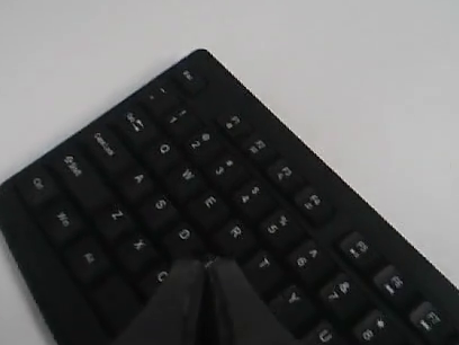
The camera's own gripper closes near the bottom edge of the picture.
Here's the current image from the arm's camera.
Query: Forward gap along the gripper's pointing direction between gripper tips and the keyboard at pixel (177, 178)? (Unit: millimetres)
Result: Approximately 144 millimetres.
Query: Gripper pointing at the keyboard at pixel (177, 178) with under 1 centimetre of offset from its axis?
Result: no
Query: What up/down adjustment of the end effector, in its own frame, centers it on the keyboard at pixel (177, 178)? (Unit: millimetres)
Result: 21 millimetres down.
